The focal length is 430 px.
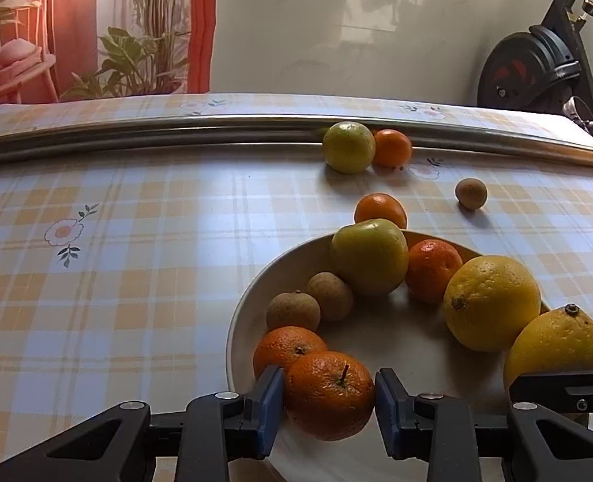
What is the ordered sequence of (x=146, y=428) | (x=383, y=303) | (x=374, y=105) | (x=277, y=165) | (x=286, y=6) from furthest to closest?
(x=286, y=6)
(x=374, y=105)
(x=277, y=165)
(x=383, y=303)
(x=146, y=428)

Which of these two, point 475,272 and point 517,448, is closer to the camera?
point 517,448

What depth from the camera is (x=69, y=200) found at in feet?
1.060

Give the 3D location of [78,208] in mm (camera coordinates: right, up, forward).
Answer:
(-175, 28, 316)

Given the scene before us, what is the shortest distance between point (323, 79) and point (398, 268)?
1.410m

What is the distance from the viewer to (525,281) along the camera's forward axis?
8.21 inches

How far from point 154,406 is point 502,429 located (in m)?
0.172

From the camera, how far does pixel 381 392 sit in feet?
0.407

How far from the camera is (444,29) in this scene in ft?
4.672

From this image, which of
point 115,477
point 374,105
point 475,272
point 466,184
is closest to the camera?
point 115,477

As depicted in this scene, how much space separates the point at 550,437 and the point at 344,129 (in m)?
0.324

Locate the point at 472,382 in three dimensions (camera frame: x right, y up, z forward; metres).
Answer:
(0.099, -0.079, 0.220)

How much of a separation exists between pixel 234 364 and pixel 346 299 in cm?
7.7

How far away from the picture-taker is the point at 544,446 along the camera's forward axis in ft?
0.218

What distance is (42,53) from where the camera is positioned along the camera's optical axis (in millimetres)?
748

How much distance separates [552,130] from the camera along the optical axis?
0.574 metres

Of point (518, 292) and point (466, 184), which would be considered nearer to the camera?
point (518, 292)

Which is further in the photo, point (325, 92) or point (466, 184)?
point (325, 92)

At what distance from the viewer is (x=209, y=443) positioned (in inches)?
3.11

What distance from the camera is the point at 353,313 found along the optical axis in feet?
0.828

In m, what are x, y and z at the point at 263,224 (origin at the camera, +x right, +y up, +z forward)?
(-0.024, 0.012, 0.318)

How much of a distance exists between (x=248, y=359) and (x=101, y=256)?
5.68 inches

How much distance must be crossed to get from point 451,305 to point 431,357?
0.038m
